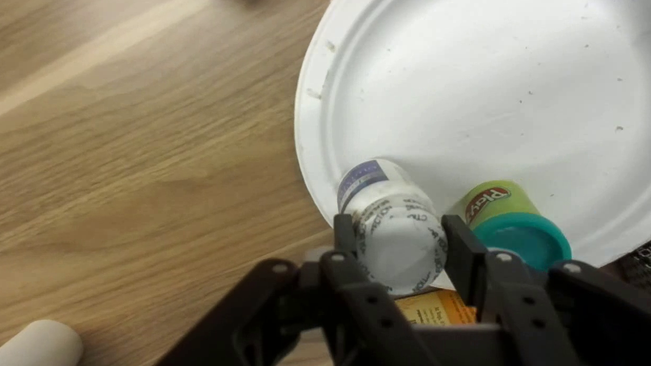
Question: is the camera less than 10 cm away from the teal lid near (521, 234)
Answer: no

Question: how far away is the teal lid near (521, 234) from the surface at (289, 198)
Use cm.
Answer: 13.7 cm

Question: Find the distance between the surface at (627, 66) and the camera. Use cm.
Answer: 21.6 cm

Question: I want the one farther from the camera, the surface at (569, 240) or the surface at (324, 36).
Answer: the surface at (569, 240)

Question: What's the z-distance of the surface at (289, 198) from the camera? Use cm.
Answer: 25.3 cm

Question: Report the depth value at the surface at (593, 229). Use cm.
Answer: 24.1 cm

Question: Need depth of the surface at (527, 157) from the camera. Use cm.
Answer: 24.0 cm

